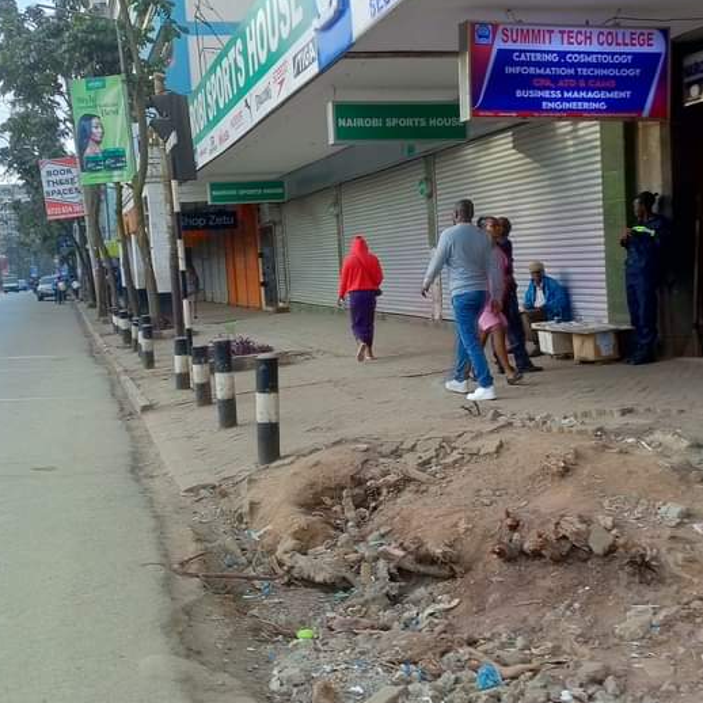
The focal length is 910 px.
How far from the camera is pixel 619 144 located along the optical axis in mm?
9948

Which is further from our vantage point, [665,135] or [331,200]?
[331,200]

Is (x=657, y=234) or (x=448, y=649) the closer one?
(x=448, y=649)

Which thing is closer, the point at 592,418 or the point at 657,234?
the point at 592,418

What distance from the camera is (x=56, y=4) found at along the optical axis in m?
22.5

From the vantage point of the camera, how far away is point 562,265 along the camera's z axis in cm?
1157

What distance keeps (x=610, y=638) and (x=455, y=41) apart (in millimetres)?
6725

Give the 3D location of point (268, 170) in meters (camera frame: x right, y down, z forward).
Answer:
(-1.97, -4.28, 21.38)

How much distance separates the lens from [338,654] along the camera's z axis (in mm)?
3972

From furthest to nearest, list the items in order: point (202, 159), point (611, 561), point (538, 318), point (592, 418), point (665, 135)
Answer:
point (202, 159)
point (538, 318)
point (665, 135)
point (592, 418)
point (611, 561)

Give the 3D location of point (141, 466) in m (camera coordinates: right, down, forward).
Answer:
(-1.81, 0.99, 7.94)

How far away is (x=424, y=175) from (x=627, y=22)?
7.57m

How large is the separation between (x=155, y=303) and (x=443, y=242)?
12336 millimetres

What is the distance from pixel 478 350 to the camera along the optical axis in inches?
314

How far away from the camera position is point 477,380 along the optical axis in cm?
835

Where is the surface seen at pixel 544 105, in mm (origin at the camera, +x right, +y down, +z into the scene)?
(1648, -2099, 7665)

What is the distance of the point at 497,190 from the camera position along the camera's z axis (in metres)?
13.2

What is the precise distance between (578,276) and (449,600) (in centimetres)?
762

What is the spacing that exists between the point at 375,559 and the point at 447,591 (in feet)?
1.79

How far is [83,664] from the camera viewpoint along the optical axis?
3.93 m

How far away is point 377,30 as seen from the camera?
8337 millimetres

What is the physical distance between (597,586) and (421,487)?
1687mm

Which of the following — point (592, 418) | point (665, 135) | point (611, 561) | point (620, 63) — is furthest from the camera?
point (665, 135)
